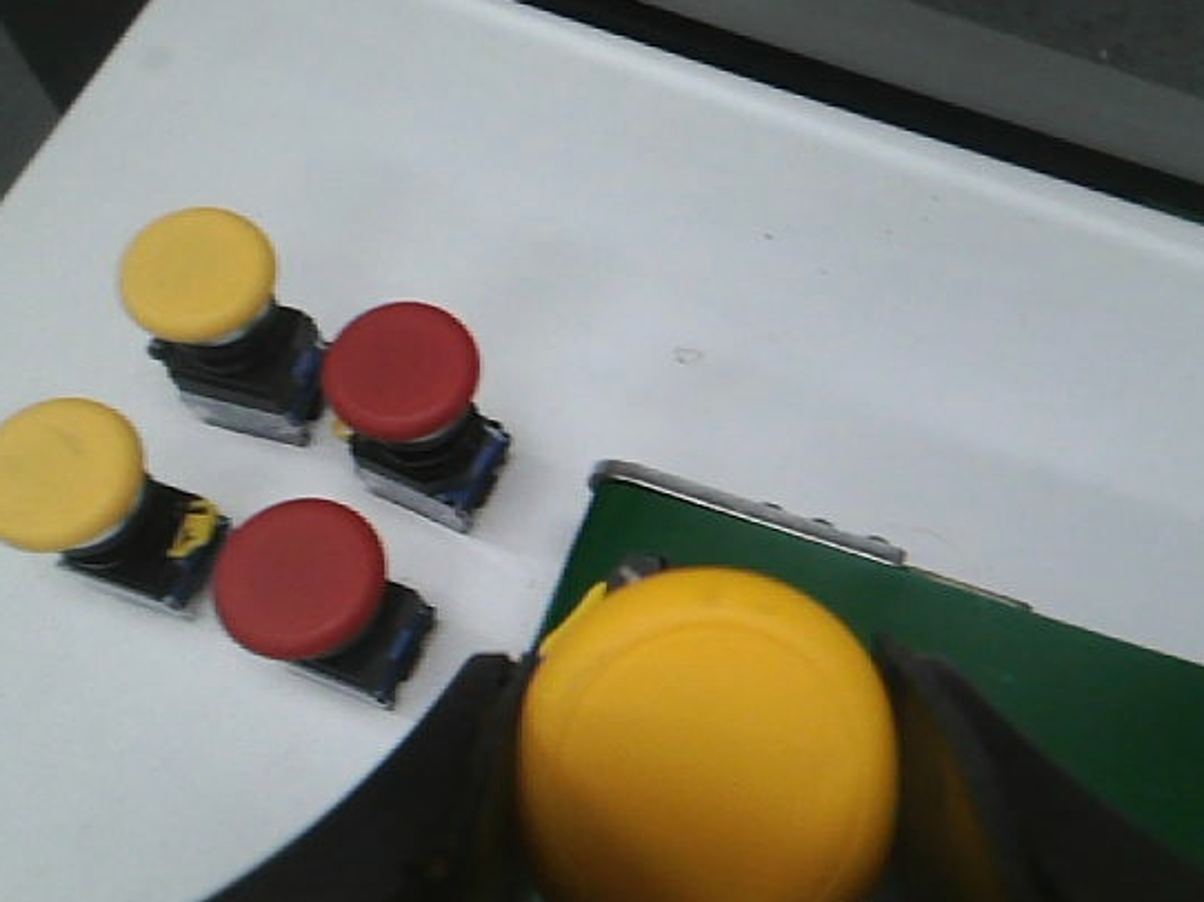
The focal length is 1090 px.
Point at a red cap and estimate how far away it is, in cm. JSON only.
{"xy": [301, 580], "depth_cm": 24.7}
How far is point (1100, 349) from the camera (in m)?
0.375
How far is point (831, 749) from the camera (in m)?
0.103
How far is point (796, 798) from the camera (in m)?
0.102
